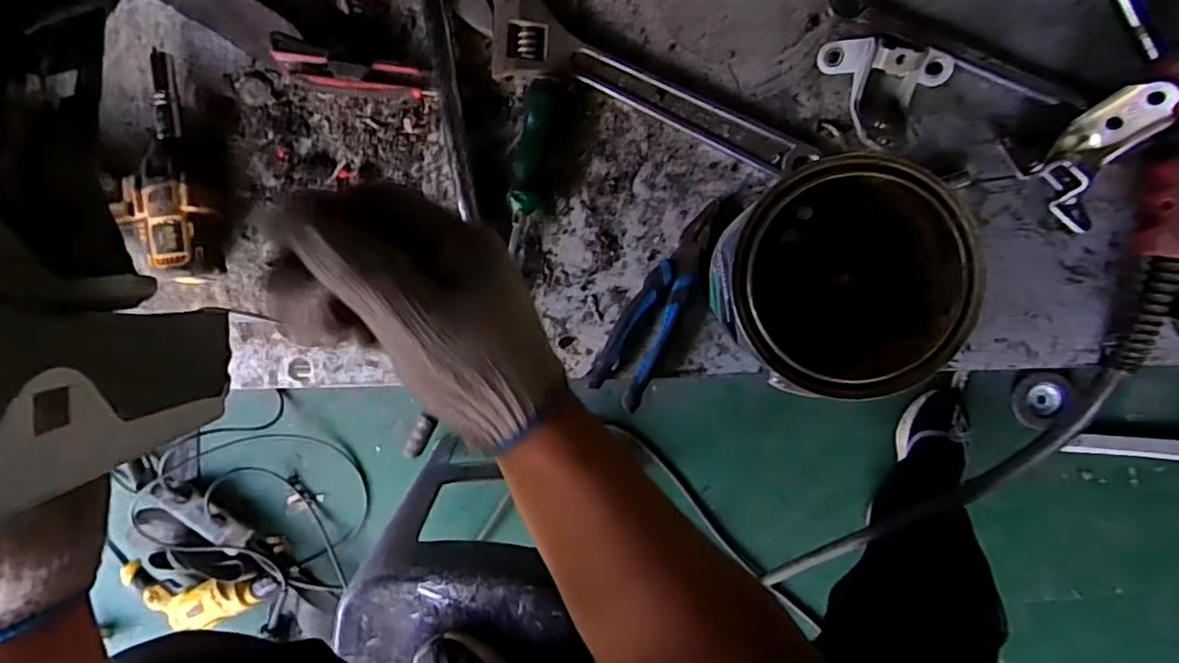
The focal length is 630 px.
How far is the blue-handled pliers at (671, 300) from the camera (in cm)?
55.9
